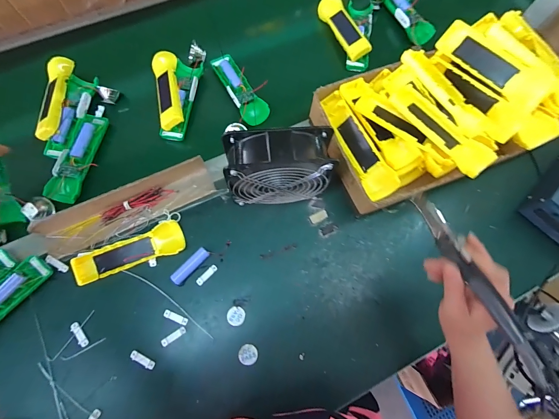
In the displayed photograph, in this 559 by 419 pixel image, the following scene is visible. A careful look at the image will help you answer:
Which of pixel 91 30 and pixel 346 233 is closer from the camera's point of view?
pixel 346 233

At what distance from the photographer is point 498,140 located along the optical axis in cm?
43.1

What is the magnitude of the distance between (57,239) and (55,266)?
0.149 ft

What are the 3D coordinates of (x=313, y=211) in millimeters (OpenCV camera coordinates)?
(58, 3, 501)

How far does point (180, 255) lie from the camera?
1.570 ft

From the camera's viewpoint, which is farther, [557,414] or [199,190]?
[557,414]

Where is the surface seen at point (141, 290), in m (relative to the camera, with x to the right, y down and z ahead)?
(-0.218, 0.128, 0.460)

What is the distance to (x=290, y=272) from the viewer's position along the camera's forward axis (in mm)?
472

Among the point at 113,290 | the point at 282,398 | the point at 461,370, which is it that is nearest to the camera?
the point at 461,370

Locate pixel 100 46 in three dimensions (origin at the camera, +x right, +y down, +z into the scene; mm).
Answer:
(-412, -373, 666)

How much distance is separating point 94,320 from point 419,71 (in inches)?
24.65

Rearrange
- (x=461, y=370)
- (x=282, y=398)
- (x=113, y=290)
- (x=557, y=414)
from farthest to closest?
(x=557, y=414) > (x=113, y=290) > (x=282, y=398) > (x=461, y=370)

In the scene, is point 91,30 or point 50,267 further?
point 91,30

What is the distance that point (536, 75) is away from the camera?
1.344ft

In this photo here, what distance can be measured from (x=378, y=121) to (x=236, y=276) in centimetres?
32.9

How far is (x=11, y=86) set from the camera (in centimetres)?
63.7

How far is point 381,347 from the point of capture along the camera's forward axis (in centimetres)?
44.8

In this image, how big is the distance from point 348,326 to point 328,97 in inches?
14.93

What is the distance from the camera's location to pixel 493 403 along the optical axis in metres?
0.319

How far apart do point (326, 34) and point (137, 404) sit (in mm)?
763

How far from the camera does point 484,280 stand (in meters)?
0.283

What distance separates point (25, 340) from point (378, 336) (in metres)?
0.535

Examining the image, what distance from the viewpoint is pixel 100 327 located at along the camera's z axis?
0.446m
